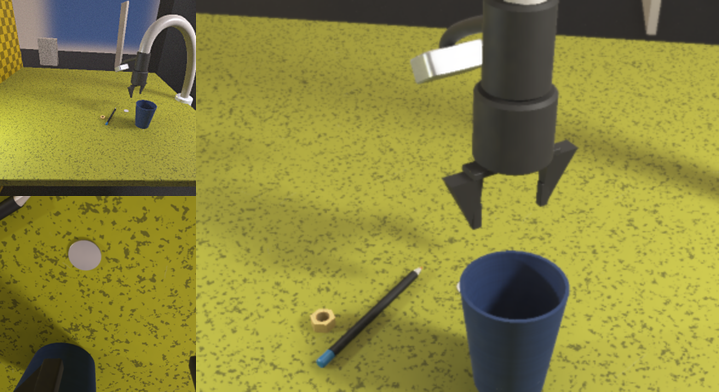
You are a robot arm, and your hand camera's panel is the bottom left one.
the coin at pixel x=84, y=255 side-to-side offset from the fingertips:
left: 2.8cm
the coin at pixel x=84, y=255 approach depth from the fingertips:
8.3cm
